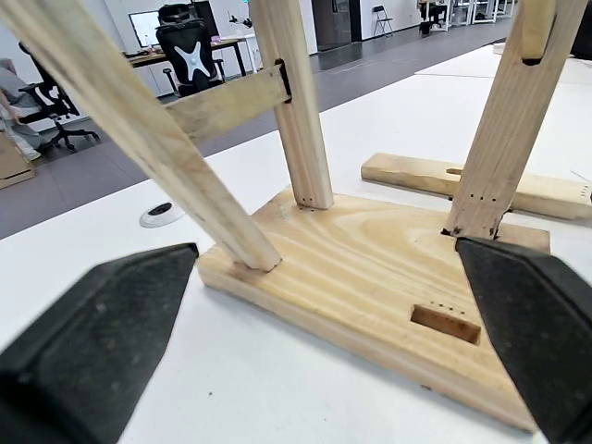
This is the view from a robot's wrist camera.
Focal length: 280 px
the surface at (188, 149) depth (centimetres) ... 14.4
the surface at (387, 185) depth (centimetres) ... 33.7
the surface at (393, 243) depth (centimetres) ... 21.9
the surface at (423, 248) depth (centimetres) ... 21.2
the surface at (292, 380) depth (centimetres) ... 17.1
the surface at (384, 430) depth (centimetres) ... 14.4
